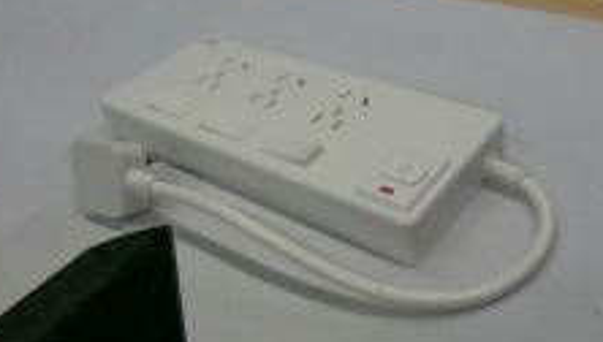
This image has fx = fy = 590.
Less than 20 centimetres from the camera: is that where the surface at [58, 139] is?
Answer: no
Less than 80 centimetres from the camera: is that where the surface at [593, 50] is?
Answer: yes
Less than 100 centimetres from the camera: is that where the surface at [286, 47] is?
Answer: yes
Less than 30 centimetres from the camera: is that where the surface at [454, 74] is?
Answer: no
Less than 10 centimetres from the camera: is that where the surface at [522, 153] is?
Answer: no
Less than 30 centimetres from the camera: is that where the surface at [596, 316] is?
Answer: yes
